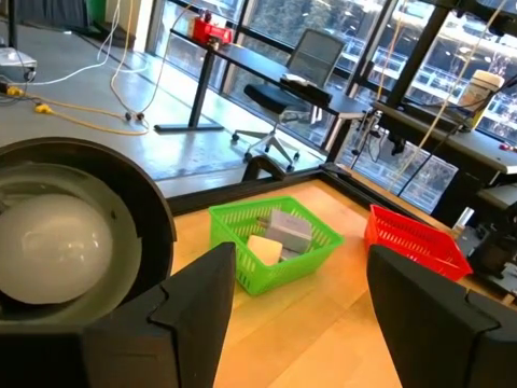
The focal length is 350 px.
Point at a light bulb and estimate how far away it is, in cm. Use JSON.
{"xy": [47, 241], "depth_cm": 16.9}
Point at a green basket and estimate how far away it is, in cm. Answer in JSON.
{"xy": [239, 221], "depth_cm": 45.3}
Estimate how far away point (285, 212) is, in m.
0.467
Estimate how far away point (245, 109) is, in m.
3.813
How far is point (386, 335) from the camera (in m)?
0.093
